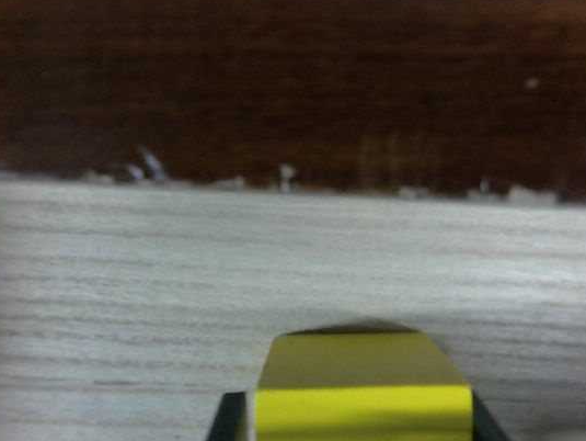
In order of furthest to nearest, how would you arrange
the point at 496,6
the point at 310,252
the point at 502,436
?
the point at 310,252 → the point at 502,436 → the point at 496,6

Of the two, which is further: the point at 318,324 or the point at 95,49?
the point at 318,324

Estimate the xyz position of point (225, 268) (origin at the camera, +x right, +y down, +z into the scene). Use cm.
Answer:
(-2.1, 1.5, 15.6)

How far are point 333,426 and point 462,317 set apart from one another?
0.064 metres

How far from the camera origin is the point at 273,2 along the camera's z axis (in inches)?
3.20

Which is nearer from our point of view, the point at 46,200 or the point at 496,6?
the point at 496,6

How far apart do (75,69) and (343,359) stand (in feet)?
0.307

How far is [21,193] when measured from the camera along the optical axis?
153mm

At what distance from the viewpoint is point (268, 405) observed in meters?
0.114

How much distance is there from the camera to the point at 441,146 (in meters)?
0.085

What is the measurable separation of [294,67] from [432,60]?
0.89 inches

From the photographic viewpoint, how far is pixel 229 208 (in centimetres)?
14.9

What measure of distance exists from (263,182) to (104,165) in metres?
0.028

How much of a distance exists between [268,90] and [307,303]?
87mm

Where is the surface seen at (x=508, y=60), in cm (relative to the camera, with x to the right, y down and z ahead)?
(3.5, -2.6, 8.2)

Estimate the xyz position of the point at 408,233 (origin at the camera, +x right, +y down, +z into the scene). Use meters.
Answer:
(0.034, 0.004, 0.149)

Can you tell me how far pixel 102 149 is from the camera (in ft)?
0.291

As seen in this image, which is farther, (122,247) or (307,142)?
(122,247)

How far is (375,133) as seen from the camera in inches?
3.35

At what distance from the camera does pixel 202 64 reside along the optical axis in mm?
84

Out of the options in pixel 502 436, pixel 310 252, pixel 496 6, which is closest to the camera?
pixel 496 6

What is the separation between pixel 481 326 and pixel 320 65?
11.0 cm

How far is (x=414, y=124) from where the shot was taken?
8.5cm
